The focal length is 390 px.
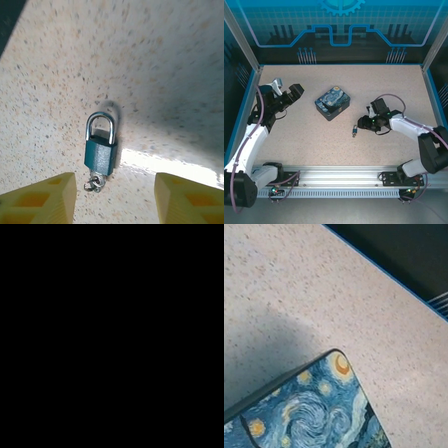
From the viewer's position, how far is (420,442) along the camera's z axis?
577 millimetres

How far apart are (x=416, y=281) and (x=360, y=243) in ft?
0.50

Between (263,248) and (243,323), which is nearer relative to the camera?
(243,323)

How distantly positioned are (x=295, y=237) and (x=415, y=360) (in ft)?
0.94

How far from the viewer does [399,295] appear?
0.69 metres

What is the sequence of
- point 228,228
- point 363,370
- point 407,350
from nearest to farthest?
point 228,228, point 363,370, point 407,350

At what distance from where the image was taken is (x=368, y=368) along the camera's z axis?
54.4cm

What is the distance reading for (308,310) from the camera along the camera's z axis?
1.610 feet

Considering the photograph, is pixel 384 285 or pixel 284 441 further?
pixel 384 285

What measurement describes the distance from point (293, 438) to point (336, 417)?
5.5 centimetres

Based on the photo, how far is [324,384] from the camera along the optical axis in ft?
1.15

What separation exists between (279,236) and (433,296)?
38.6 centimetres

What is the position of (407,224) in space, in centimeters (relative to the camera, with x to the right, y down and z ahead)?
(11.3, -17.4, 61.4)

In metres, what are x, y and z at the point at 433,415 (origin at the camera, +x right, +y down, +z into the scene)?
(0.163, 0.133, 0.633)

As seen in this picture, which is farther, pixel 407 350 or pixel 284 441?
pixel 407 350

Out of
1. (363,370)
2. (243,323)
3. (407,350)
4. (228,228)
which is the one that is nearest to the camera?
(243,323)

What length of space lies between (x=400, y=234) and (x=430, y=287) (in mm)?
158

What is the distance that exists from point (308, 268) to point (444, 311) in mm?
406

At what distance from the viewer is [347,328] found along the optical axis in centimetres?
53.7

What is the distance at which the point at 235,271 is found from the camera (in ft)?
1.40

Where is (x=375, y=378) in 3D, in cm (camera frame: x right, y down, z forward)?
(5.7, 6.1, 54.7)

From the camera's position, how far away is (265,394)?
30.0 cm

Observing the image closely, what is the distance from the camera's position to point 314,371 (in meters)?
0.35
